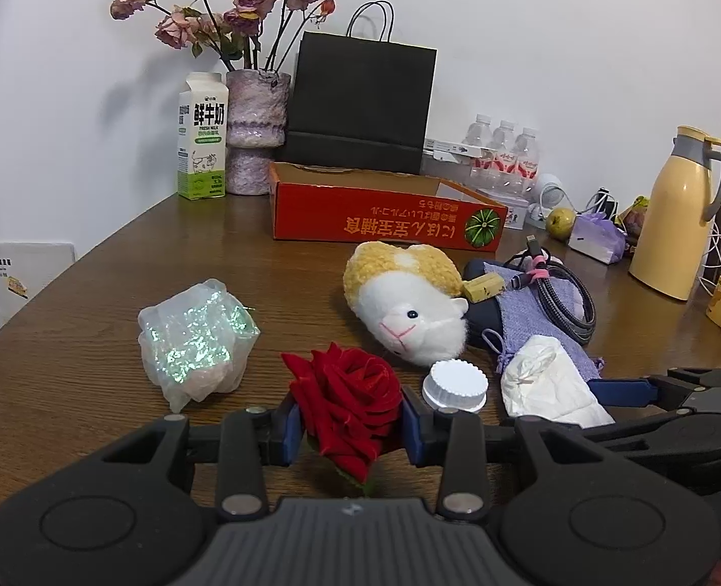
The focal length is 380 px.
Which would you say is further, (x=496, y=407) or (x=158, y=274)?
(x=158, y=274)

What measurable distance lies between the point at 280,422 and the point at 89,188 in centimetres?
93.7

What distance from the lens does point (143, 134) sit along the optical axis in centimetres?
69.8

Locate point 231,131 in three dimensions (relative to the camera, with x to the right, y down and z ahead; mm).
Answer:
(-235, -296, 620)

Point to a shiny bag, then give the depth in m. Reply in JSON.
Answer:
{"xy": [196, 339], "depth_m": 0.169}

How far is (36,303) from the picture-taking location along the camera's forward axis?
25.0 cm

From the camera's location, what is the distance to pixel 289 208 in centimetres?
44.2

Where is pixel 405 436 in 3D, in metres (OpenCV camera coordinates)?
(0.015, 0.048, 0.120)

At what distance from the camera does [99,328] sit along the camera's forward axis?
0.238m

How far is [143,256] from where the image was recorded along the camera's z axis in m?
0.370

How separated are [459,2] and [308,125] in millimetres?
474

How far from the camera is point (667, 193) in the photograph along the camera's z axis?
1.615 feet

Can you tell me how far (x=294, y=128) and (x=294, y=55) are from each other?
0.653ft

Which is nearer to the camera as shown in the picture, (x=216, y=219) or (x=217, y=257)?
(x=217, y=257)

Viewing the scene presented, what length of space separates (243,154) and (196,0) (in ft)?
1.333

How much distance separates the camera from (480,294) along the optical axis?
299 mm

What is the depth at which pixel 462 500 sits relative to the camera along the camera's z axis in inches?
2.38

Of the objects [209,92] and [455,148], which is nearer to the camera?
[209,92]
